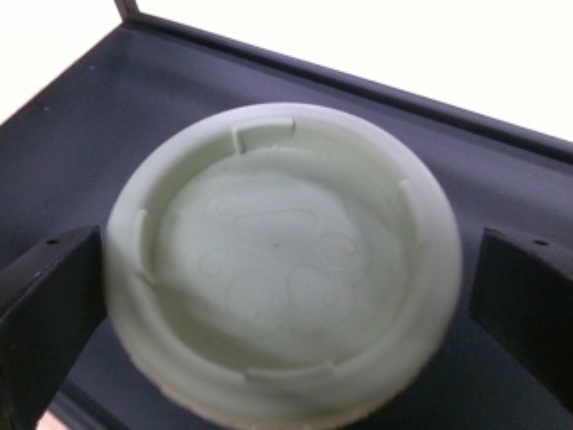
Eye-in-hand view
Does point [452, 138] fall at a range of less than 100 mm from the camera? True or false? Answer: false
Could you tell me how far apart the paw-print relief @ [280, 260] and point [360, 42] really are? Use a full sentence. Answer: From the paw-print relief @ [280, 260] to point [360, 42] it is 206 mm.
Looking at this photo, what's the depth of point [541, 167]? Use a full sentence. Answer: Judging by eye, point [541, 167] is 183 mm from the camera.
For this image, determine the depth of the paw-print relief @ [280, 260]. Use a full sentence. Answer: The paw-print relief @ [280, 260] sits 93 mm from the camera.
